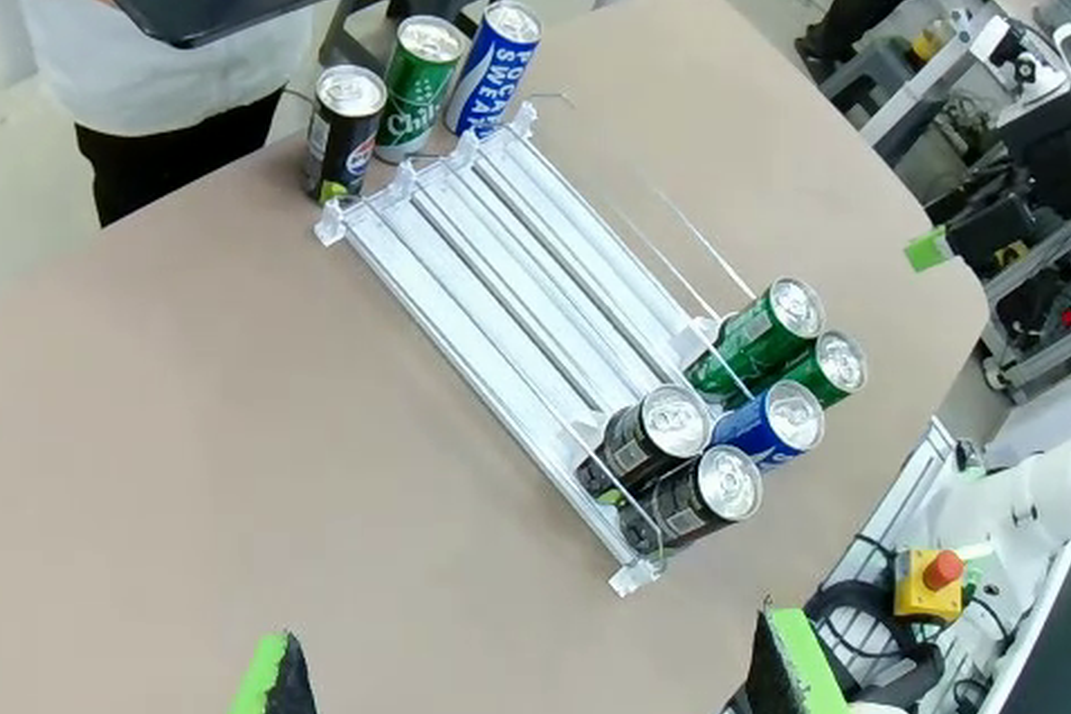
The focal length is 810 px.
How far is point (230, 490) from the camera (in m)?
0.547
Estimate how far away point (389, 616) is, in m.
0.548
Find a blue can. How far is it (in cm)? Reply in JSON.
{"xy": [775, 427], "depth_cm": 52.7}
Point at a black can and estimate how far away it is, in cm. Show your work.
Location: (346, 90)
Opposite edges: (311, 129), (373, 140)
Apparent span = sqrt((373 - 311)**2 + (140 - 129)**2) = 63 px
Physical span ~ 4.8 cm
Distance from the camera = focal length * physical span / apparent span = 810 * 4.8 / 63 = 61.7 cm
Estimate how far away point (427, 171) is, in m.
0.684
